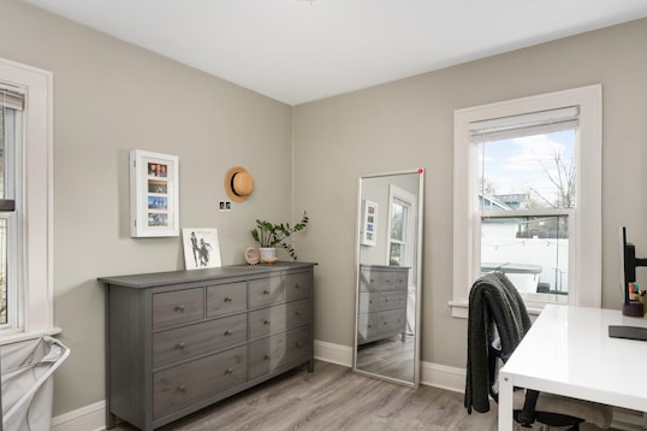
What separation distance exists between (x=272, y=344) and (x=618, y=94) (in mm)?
2955

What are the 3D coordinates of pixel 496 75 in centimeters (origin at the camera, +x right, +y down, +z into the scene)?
(129, -104, 300)

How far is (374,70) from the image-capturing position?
10.9ft

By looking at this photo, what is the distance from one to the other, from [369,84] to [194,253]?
208 centimetres

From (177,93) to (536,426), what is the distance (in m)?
3.38

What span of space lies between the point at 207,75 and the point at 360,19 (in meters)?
1.44

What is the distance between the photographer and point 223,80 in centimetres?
348

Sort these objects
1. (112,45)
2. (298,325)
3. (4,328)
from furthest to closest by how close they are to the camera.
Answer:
1. (298,325)
2. (112,45)
3. (4,328)

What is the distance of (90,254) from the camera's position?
2597mm

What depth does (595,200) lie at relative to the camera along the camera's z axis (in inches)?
101

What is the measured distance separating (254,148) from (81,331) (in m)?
2.01

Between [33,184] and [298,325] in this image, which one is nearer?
[33,184]

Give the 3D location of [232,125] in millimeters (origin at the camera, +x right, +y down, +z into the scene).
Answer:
(-782, -772, 3564)

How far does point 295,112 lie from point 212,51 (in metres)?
1.34

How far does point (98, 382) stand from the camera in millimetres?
2594

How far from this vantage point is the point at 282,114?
13.4ft

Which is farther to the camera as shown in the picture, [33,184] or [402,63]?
[402,63]

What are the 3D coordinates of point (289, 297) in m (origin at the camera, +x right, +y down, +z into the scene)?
(-0.28, 0.69, 3.35)

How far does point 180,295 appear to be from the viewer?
2524mm

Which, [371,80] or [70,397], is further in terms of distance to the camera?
[371,80]

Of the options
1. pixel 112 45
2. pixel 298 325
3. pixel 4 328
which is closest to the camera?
pixel 4 328

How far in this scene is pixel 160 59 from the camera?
3026mm

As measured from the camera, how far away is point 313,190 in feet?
13.2
